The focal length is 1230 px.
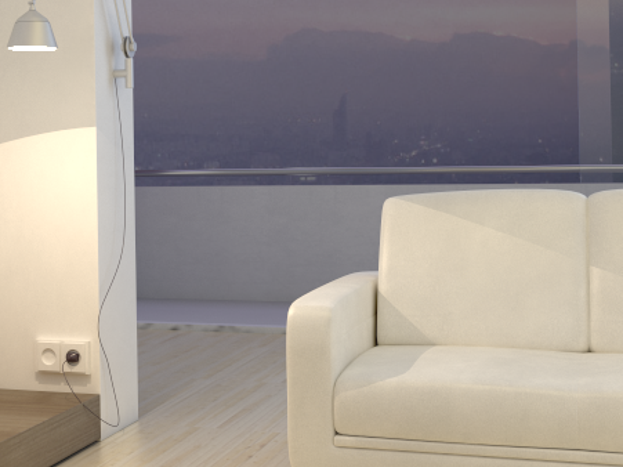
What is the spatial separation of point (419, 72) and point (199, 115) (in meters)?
2.36

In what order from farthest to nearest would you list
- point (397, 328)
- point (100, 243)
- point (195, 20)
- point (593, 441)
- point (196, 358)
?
1. point (195, 20)
2. point (196, 358)
3. point (100, 243)
4. point (397, 328)
5. point (593, 441)

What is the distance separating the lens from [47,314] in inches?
168

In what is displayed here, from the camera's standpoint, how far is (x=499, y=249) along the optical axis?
12.9 ft

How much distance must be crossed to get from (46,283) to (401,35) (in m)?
8.24

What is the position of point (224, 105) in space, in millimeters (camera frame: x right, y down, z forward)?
(-797, -1175, 11223)

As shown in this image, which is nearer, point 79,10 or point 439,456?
point 439,456

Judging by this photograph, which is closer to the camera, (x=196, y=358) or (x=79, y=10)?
(x=79, y=10)

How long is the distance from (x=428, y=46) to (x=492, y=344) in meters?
8.58

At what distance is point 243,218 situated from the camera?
793 centimetres

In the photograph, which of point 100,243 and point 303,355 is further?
point 100,243

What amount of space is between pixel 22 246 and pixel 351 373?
1.41 m

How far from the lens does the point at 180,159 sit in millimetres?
11057

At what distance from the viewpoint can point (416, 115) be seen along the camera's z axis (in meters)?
12.1

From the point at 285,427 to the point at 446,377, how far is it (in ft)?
3.97

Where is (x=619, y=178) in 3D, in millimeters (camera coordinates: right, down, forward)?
(1524, -279, 6317)

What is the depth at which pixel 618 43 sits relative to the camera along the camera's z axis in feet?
20.6

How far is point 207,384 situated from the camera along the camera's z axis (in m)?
5.29

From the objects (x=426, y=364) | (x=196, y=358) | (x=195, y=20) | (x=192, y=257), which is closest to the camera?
(x=426, y=364)

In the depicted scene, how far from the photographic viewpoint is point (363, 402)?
3426 mm

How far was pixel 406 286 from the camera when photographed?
3960 mm

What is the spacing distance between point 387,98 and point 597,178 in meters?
5.78

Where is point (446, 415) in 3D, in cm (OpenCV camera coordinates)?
(35, 48, 337)
